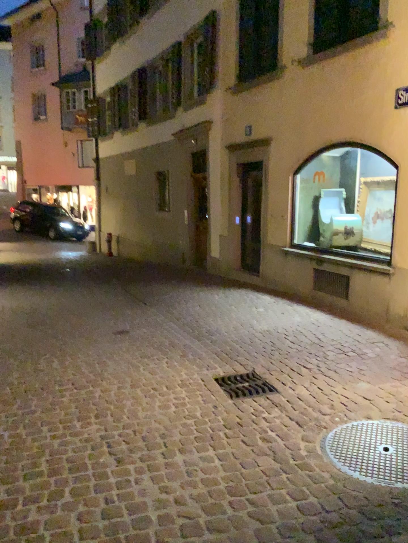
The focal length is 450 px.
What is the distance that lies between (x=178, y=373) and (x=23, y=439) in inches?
57.1

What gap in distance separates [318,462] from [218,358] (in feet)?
5.97

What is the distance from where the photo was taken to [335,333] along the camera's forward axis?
474cm

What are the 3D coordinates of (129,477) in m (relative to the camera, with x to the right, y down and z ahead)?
(-0.37, 1.07, 2.27)

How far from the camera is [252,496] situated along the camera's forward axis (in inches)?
84.1

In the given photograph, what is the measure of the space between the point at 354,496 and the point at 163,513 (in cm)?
91

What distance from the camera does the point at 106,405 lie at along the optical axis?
123 inches

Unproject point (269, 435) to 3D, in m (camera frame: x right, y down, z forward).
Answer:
(0.40, 1.03, 2.73)

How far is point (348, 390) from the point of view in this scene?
132 inches

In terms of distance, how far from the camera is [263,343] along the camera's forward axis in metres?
4.53

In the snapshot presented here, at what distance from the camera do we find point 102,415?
296 cm

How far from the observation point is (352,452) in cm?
253

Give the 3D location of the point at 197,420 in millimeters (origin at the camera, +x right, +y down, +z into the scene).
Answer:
(-36, 1006, 2926)

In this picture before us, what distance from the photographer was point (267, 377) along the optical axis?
12.1 feet

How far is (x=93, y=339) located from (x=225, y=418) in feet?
7.10

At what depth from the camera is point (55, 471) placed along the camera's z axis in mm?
2311
